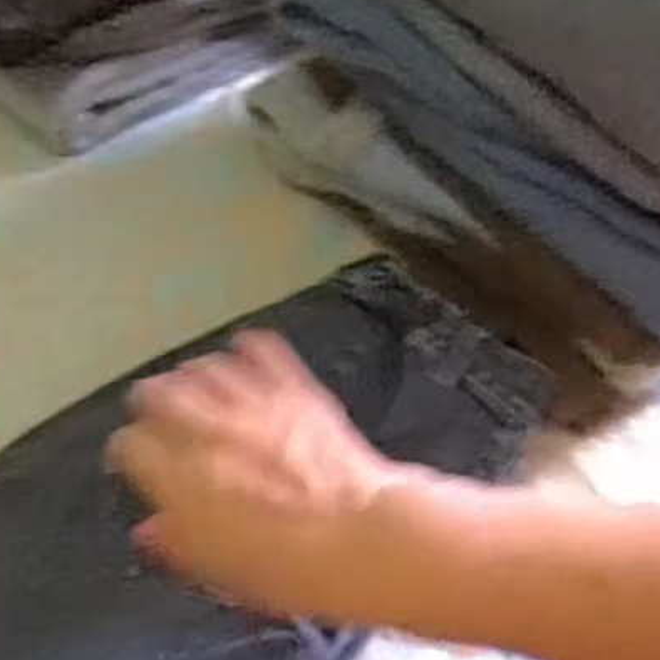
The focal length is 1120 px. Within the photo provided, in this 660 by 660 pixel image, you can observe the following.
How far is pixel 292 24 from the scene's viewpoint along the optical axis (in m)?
0.695

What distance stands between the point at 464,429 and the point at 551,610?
0.694 ft

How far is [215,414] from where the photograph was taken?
48.4 cm

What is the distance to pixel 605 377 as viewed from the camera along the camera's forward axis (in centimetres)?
66.3

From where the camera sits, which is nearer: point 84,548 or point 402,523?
point 402,523

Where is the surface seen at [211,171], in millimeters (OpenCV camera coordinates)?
(-85, -113, 809)

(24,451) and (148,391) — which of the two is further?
(24,451)

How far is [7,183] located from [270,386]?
0.371m

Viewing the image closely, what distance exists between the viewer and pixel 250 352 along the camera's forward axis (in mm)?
527

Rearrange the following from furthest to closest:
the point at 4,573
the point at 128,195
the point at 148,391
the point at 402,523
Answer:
1. the point at 128,195
2. the point at 4,573
3. the point at 148,391
4. the point at 402,523

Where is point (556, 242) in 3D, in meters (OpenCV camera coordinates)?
(0.130, -0.050, 0.642)

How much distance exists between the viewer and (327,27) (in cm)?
68.3

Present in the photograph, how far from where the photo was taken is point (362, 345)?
2.094ft

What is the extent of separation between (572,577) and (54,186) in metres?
0.511

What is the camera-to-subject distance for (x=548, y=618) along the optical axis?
414mm

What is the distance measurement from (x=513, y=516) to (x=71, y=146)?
1.625ft

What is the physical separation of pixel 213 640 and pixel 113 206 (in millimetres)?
344

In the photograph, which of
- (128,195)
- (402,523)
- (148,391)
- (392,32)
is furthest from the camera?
(128,195)

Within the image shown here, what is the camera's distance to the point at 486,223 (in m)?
0.672

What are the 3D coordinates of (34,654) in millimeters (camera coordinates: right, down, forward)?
(-148, 163, 562)

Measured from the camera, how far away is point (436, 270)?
2.311ft

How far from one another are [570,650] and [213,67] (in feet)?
1.840

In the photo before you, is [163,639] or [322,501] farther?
[163,639]
